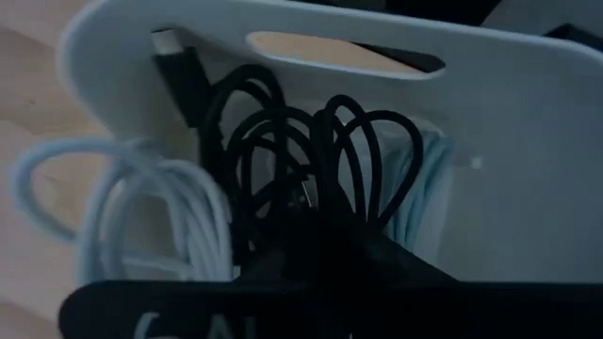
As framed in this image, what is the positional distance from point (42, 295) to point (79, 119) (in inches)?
3.96

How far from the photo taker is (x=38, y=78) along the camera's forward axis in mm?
163

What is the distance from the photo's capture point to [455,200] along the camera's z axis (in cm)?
15.4

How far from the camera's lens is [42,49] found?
0.534 feet

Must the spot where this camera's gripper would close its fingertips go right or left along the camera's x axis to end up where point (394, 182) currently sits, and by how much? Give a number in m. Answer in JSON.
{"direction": "right", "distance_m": 0.034}

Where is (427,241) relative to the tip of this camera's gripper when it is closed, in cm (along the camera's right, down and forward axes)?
(5.3, 1.6, 4.6)

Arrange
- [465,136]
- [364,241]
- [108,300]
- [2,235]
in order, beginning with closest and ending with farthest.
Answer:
[108,300] → [364,241] → [465,136] → [2,235]

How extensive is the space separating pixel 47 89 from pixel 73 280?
0.105 meters

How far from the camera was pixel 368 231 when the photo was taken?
0.281 feet

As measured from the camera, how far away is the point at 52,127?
164 mm

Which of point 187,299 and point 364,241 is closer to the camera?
point 187,299

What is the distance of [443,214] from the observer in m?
0.154

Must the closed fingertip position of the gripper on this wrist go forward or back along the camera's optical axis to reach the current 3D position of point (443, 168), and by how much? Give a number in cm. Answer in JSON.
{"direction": "forward", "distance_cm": 4.2}

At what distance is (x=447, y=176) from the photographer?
6.02 inches

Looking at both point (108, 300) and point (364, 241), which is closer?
point (108, 300)

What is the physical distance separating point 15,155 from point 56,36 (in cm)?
6.9

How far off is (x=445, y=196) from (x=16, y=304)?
0.241 m

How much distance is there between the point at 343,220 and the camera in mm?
94

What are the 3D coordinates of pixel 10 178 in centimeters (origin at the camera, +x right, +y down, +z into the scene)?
(-15.3, 0.3, 15.8)

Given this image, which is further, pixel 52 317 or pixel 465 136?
pixel 52 317

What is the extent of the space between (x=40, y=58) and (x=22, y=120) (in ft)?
0.114

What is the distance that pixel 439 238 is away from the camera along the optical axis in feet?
0.511

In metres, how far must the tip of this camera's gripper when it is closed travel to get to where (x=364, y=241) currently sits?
0.032

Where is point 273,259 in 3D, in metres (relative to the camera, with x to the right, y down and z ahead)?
(-0.007, 0.019, 0.068)

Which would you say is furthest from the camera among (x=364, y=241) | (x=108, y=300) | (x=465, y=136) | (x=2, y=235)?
(x=2, y=235)

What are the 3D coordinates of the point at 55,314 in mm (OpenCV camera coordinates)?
(-139, 79, 168)
